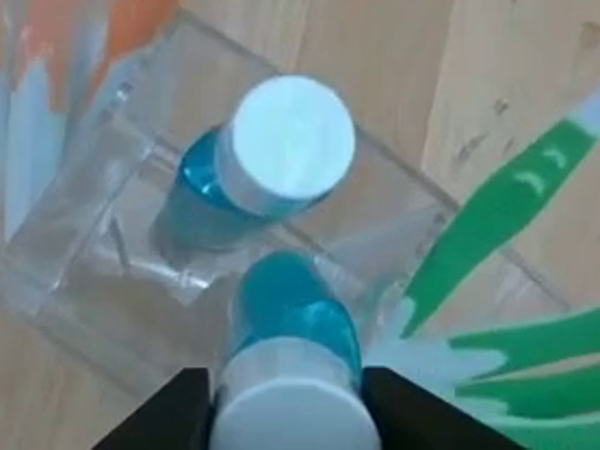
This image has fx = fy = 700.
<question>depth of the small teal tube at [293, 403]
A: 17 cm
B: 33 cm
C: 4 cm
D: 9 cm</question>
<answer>D</answer>
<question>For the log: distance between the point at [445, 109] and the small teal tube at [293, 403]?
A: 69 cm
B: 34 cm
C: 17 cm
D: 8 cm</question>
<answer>C</answer>
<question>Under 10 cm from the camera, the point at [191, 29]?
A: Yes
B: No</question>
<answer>B</answer>
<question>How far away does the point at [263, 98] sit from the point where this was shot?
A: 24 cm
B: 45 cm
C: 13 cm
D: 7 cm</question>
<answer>C</answer>
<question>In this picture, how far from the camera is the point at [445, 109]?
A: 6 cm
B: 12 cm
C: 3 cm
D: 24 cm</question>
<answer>D</answer>
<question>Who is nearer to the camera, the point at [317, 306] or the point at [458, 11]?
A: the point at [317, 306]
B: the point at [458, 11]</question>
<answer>A</answer>
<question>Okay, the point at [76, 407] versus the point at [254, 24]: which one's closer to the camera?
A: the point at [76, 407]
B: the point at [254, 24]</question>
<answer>A</answer>
